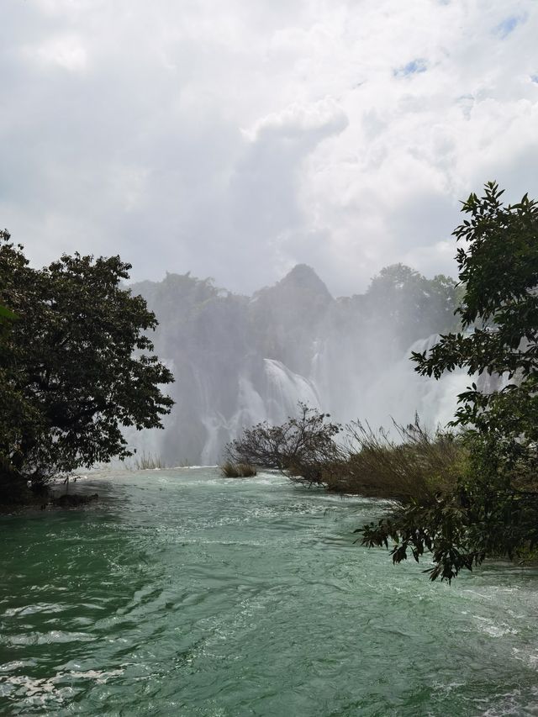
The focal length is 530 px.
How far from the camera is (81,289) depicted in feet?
41.5

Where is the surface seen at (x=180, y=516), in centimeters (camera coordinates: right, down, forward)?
(-182, 324, 1088)

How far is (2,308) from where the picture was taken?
2168 mm

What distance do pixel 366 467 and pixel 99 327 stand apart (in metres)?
7.51

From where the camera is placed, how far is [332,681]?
11.7 ft

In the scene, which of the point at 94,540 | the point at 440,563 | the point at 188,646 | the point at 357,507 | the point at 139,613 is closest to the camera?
the point at 440,563

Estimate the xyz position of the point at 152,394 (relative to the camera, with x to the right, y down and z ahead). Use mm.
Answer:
(-2989, 928, 13617)

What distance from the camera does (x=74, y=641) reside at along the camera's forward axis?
13.8 ft

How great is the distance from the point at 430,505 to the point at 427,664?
1355 mm

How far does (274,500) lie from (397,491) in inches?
141

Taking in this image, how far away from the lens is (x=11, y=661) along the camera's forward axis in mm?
3842

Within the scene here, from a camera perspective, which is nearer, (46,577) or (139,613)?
(139,613)

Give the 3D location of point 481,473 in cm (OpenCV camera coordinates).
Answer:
(144, 78, 361)

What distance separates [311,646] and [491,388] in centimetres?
4756

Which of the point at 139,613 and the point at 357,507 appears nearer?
the point at 139,613

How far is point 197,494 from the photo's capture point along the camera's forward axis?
15.1 m

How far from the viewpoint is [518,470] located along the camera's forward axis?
3.63m

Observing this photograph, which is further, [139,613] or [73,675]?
[139,613]

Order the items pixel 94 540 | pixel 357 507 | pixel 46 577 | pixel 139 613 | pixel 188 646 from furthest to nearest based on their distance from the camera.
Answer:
pixel 357 507 > pixel 94 540 > pixel 46 577 > pixel 139 613 > pixel 188 646

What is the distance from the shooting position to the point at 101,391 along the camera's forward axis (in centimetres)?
1243

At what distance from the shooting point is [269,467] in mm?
26266

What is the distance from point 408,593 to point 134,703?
3.28m

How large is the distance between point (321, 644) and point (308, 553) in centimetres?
332
